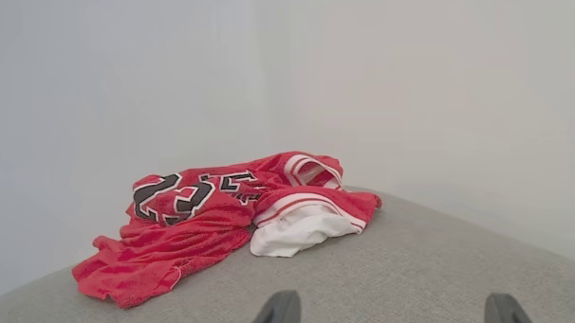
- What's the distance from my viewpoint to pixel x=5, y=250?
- About 85.5 cm
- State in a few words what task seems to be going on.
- Handling a crumpled jersey
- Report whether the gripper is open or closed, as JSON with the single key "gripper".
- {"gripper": "open"}
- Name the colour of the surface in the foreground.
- Grey
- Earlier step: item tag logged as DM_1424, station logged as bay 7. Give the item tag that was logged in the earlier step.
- DM_1424
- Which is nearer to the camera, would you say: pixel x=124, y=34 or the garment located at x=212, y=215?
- The garment located at x=212, y=215
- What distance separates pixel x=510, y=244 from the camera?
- About 45.2 cm
